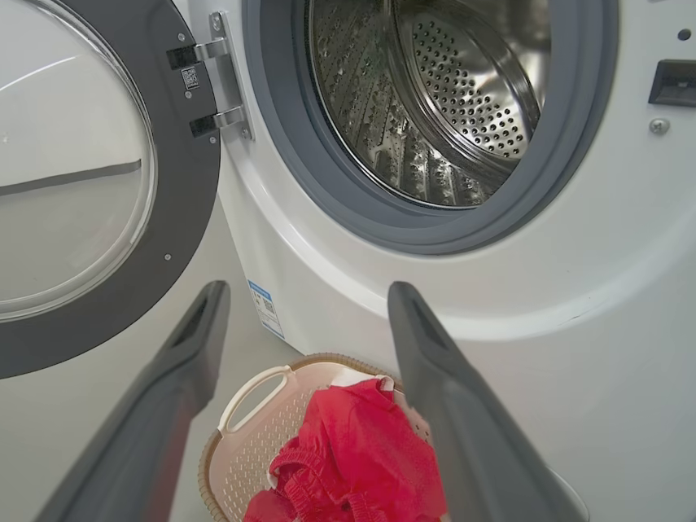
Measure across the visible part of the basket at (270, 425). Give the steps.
Actual size ≈ 20.1 cm
Edge pixels: (201, 493), (341, 356)
Size in the image = √((341 − 201)² + (493 − 356)²) = 196 px
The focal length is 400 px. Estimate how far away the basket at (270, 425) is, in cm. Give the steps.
Depth = focal length × actual size ÷ size in the image = 400 × 20.1 ÷ 196 = 41.0 cm
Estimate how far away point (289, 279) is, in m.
0.54
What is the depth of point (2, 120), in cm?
35.0
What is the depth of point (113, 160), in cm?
41.3
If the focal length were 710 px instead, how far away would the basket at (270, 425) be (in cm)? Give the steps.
Depth = focal length × actual size ÷ size in the image = 710 × 20.1 ÷ 196 = 72.8 cm
